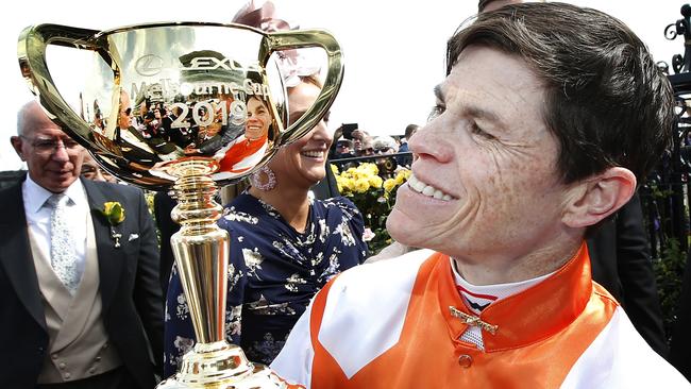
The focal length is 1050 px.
(1) What's the distance from my viewpoint to the floral dress located at (x=270, y=273)? No need to be exact.
Solution: About 215 centimeters.
(2) From the camera, how far is the lapel located at (x=105, y=240)? No need to be exact.
Solution: About 284 centimeters.
(3) For this image, determine the depth of the patterned tie located at (x=63, y=243). No need to be exact.
Solution: About 277 centimeters.
(4) Which one is closer to the lens, the suit jacket located at (x=628, y=271) or the spot at pixel (x=411, y=210), in this image?
Solution: The spot at pixel (x=411, y=210).
